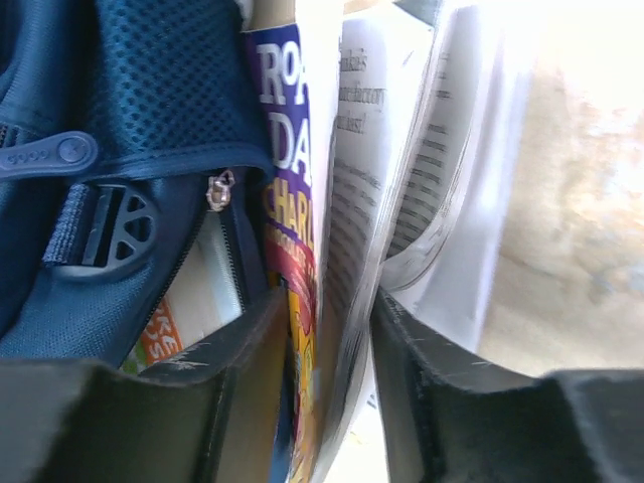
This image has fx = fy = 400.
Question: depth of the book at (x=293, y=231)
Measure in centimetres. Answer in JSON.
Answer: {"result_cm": 14.5}

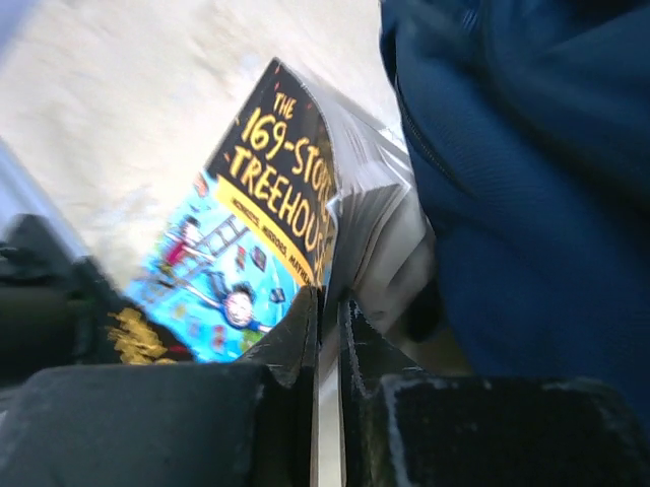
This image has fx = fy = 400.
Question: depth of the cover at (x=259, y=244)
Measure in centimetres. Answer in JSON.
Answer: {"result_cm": 19.0}

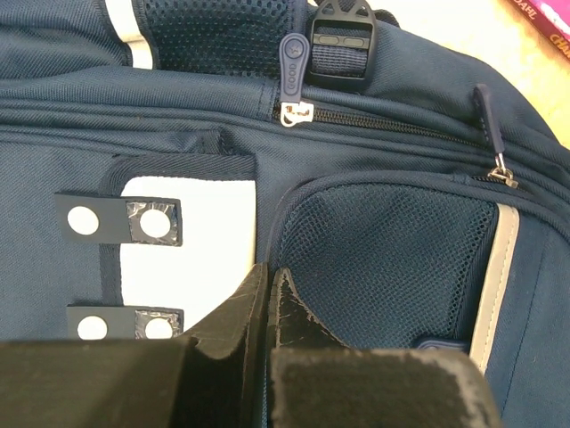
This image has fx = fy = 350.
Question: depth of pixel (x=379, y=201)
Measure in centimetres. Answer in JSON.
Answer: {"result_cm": 14.3}

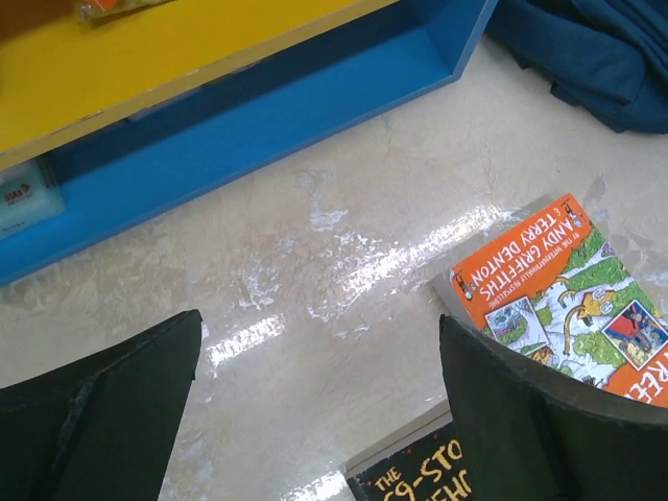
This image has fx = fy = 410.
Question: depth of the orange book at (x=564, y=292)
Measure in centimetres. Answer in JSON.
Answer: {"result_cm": 30.5}

